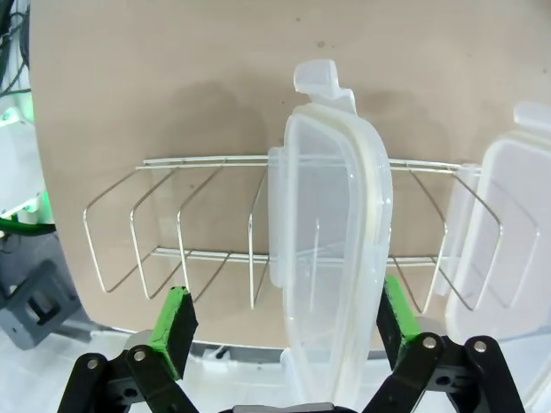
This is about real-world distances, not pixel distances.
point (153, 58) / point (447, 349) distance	28 centimetres.
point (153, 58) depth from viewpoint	24 centimetres.
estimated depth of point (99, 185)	29 centimetres.
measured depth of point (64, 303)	148 centimetres.
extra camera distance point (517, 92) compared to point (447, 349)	12 centimetres.
